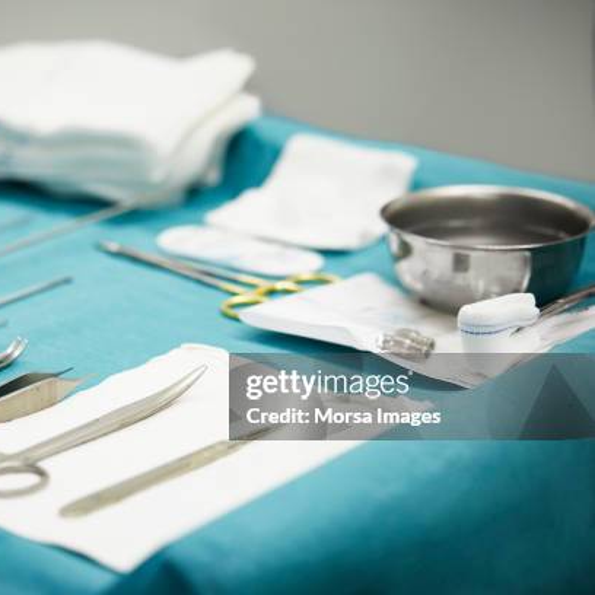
distance the stainless steel bowl seen at column 486, row 242 to the point at column 401, row 59: 224 millimetres
the folded white towel seen at column 9, row 114 depth from viewpoint: 1263 millimetres
range to the stainless steel bowl: 1052 millimetres
depth separation the white paper sheet seen at column 121, row 463 to the point at column 401, row 59: 411 millimetres
the scissor handle ring seen at column 12, row 471 depth: 807 millimetres
farther of the point at column 514, row 498 and the point at column 551, row 24: the point at column 551, row 24
distance from camera to the point at column 512, row 225: 1050 millimetres
